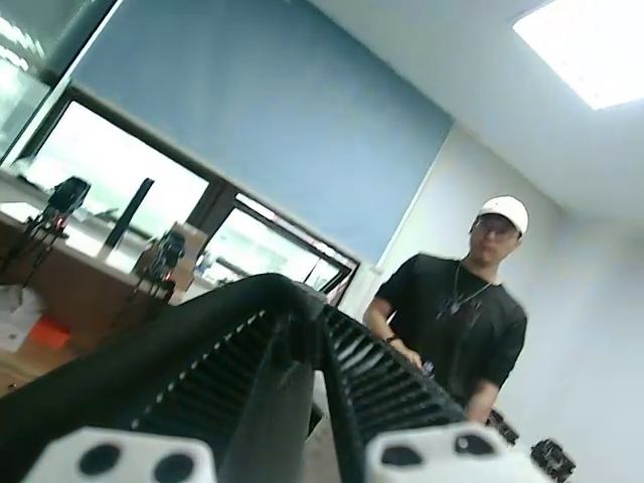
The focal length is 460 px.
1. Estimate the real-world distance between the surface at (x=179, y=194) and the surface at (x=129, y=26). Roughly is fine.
Roughly 1.0 m.
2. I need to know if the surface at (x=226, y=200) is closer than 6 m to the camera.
yes
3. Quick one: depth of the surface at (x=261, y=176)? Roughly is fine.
It's about 2.9 m away.
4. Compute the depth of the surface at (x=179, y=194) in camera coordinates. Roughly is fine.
The depth is 2.8 m.
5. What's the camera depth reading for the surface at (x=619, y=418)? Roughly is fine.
Estimated at 2.9 m.
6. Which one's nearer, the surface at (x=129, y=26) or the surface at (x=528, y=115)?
The surface at (x=129, y=26), by the look of it.
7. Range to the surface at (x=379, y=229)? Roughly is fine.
Its depth is about 3.3 m.
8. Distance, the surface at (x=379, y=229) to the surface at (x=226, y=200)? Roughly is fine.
Around 1.1 m.
